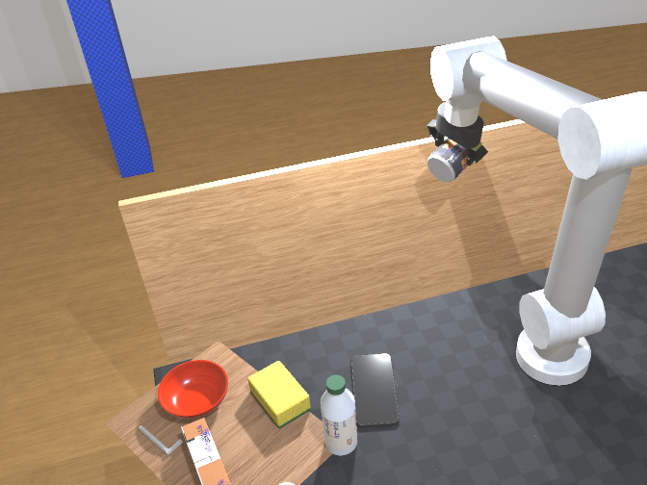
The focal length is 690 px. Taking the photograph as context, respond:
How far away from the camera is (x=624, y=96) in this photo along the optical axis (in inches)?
36.90

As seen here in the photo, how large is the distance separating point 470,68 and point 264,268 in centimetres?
74.1

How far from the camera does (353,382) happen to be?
1.276m

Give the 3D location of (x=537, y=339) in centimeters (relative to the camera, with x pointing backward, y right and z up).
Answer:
(-120.7, 37.9, -17.1)

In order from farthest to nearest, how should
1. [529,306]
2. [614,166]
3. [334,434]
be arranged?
[529,306], [334,434], [614,166]

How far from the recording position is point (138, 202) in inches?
59.34

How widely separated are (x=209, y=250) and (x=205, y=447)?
58.4cm

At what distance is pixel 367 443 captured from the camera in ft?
3.884

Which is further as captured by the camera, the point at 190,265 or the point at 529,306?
the point at 190,265

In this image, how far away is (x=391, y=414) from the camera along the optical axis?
1.215 metres

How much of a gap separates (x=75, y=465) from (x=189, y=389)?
3.965 feet

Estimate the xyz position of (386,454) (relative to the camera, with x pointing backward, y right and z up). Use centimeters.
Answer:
(-116.4, 10.6, -35.9)

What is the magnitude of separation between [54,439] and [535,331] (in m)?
1.792

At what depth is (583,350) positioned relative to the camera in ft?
4.122

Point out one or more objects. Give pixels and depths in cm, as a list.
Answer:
- bowl [193, 389]: 129.8 cm
- hex key [160, 443]: 120.8 cm
- sponge [279, 394]: 122.7 cm
- bottle [339, 417]: 110.0 cm

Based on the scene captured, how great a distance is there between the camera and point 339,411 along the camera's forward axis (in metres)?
1.096

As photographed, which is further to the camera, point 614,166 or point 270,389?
point 270,389

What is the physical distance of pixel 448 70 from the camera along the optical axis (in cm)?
125.1
